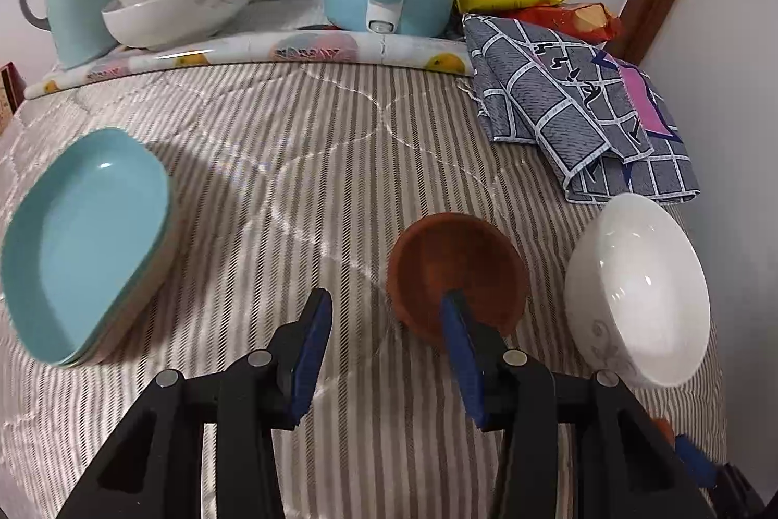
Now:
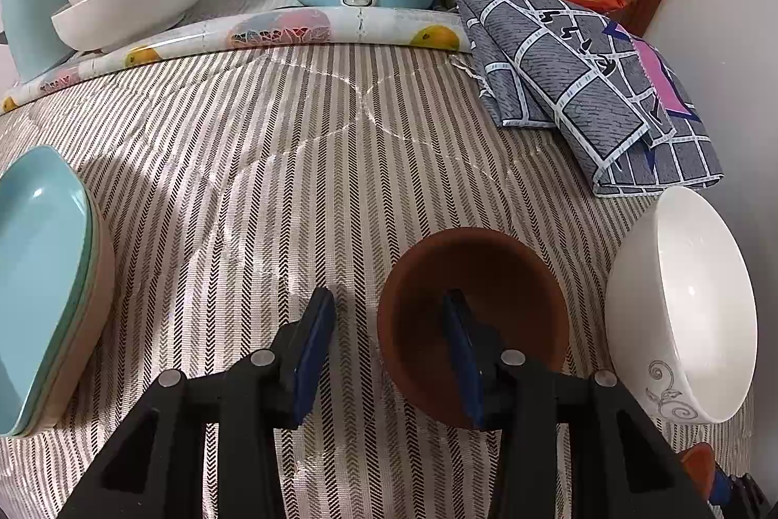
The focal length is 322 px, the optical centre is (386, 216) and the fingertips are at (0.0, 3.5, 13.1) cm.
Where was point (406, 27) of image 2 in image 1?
[421, 53]
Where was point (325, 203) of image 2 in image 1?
[351, 194]
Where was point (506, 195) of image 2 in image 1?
[492, 196]
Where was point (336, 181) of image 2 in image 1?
[359, 177]
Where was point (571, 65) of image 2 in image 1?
[550, 94]
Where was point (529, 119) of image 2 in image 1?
[516, 136]
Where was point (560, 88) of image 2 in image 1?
[540, 113]
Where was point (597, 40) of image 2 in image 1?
[585, 68]
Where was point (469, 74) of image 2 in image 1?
[470, 96]
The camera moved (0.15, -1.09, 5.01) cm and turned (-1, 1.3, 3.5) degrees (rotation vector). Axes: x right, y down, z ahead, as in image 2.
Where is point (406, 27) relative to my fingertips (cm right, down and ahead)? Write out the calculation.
In image 1: (421, 53)
Lens distortion: too large to triangulate
Depth by eye ≈ 21.5 cm
Right of the camera ≈ 1.5 cm
Down from the camera ≈ -14.4 cm
Offset = (right, down, depth) - fingertips = (1.5, -14.4, 21.5) - (0.0, 3.5, 13.1) = (1.5, -17.9, 8.4) cm
Would closing now pinch that exact spot? no
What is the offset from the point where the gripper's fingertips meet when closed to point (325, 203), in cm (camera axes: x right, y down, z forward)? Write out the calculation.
In image 1: (351, 194)
Lens distortion: small
Without the rotation = (351, 194) rotated by (1, -1.3, -3.5) degrees = (342, 191)
Parallax in x = 342 - 325 = 17 px
Pixels from centre = 342 - 386 = -44 px
Depth = (focal length * move right - pixels from centre * move ahead) / parallax = (322 * 0.15 - (-44) * 5.01) / 17 = (48.3 - (-220.44)) / 17 = 268.74 / 17 = 15.8 cm
Right of the camera = (x - centre x) * depth / focal length = (325 - 386) * 15.8 / 322 = -3.0 cm
Down from the camera = (y - centre y) * depth / focal length = (203 - 216) * 15.8 / 322 = -0.6 cm
Offset = (right, down, depth) - fingertips = (-3.0, -0.6, 15.8) - (0.0, 3.5, 13.1) = (-3.0, -4.1, 2.7) cm
Would closing now pinch that exact spot? no
